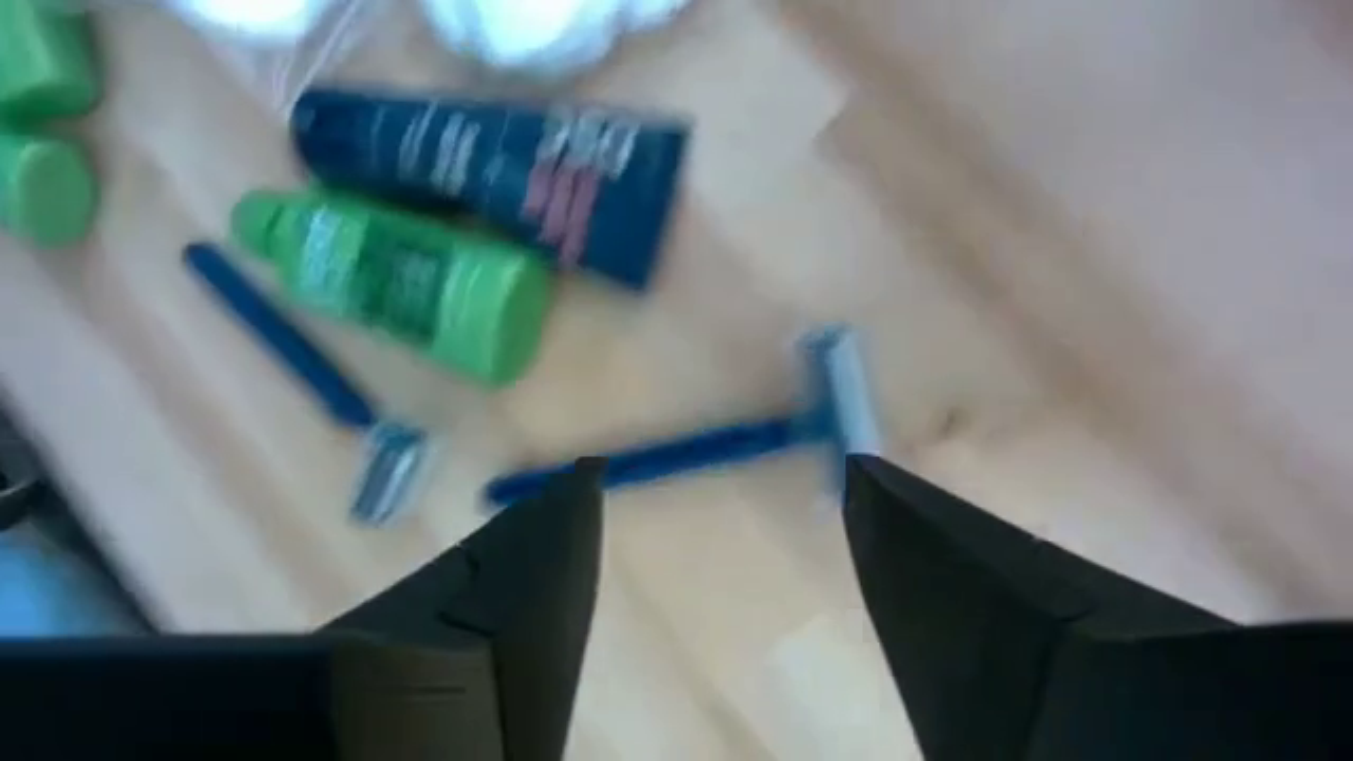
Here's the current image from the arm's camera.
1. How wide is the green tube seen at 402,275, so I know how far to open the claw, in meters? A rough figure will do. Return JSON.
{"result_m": 0.03}
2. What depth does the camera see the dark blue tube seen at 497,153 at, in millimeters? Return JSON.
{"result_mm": 172}
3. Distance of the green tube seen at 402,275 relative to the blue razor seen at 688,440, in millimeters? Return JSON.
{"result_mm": 86}
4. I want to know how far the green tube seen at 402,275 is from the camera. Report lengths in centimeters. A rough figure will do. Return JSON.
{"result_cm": 18}
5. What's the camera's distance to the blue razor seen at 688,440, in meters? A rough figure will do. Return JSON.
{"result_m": 0.19}
